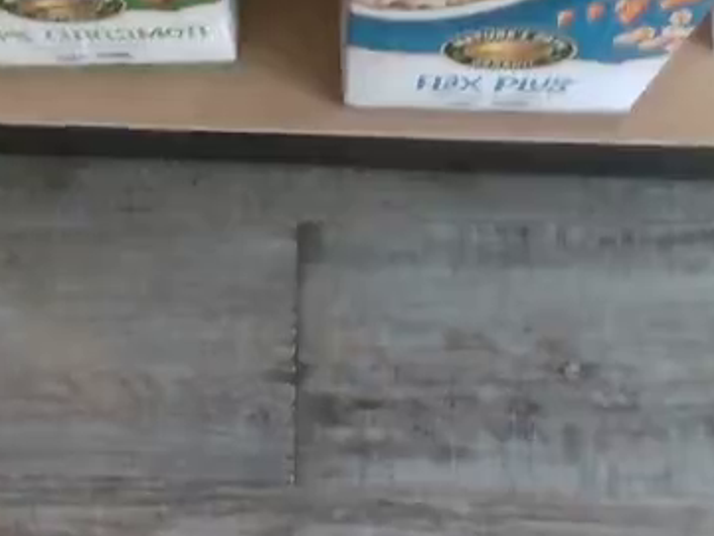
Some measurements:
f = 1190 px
Measured from the camera, the point at (685, 321) is 607 millimetres away.
The point at (420, 317) appears at a camera distance of 605 millimetres.
The point at (588, 347) sits 605 millimetres from the camera.
The vector from the point at (420, 317) to the point at (653, 343) has a length of 115 millimetres.
The direct distance between the point at (685, 321) and the point at (198, 364) works out to 244 millimetres.
Along the camera's viewing axis, the point at (653, 343) is 606 millimetres out.
